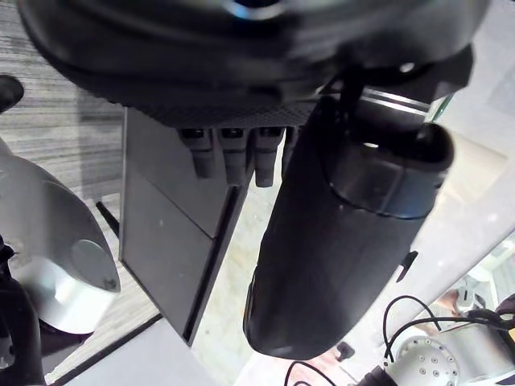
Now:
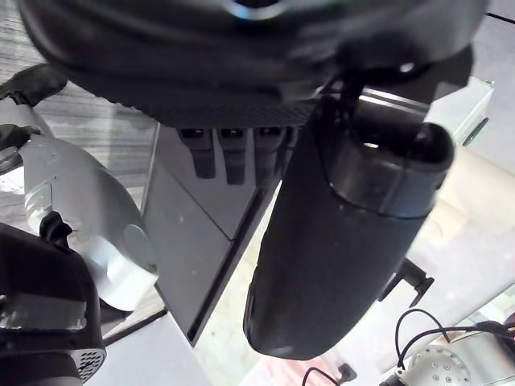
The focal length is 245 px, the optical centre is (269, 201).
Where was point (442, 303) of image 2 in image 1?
[427, 273]
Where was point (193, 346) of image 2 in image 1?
[190, 345]
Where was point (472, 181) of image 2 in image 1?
hidden
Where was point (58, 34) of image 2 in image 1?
on the gripper
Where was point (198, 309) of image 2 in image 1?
[190, 310]
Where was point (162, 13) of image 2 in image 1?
on the gripper
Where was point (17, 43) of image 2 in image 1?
out of view
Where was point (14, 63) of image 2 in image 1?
out of view
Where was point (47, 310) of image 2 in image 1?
out of view
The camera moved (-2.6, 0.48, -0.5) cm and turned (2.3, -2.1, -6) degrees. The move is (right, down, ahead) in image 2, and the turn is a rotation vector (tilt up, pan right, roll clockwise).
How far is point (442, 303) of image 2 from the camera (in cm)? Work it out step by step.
Match in image 1: (427, 273)
Lens distortion: small
With the camera's turn undone = (427, 273) rotated by (-2.3, 2.1, 6) degrees = (433, 303)
Disparity in x = 433 - 442 = -9 px, too small to triangulate
Depth: about 69.5 cm
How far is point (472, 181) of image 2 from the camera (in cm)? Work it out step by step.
Match in image 1: hidden, so can't triangulate
Depth: about 32.5 cm
